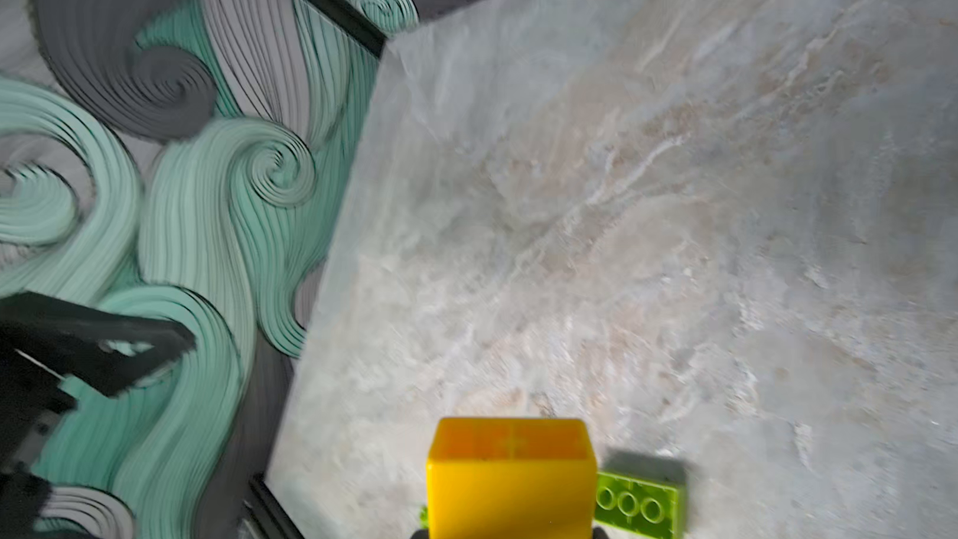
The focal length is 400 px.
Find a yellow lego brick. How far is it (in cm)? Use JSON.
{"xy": [512, 471], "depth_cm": 7.5}
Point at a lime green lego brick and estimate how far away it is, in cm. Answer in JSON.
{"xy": [639, 506], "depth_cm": 26.2}
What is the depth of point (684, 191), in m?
0.292
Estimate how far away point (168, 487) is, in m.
0.605
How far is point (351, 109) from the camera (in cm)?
69.6
